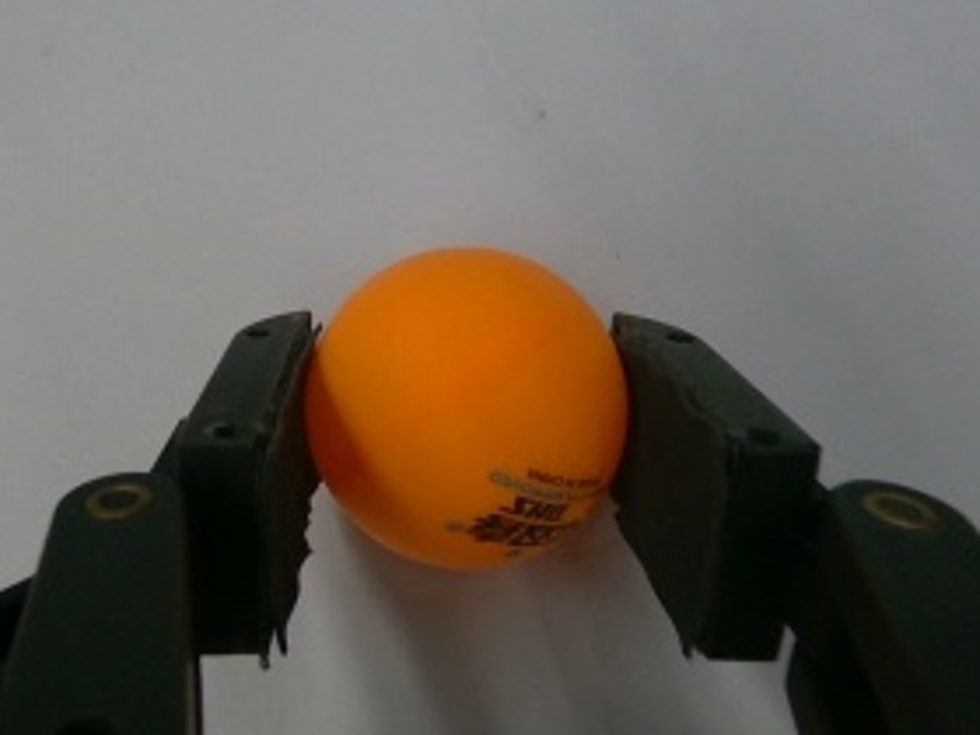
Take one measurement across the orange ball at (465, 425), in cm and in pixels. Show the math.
True size: about 3.4 cm
Opposite edges: (465, 250), (465, 565)
Size in the image = 565 - 250 = 315 px
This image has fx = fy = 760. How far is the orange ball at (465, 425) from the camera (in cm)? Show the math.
Depth = focal length * true size / size in the image = 760 * 3.4 / 315 = 8.2 cm
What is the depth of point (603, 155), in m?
0.134
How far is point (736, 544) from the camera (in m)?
0.069
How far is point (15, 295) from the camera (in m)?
0.141
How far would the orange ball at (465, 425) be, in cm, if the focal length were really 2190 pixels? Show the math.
Depth = focal length * true size / size in the image = 2190 * 3.4 / 315 = 23.6 cm
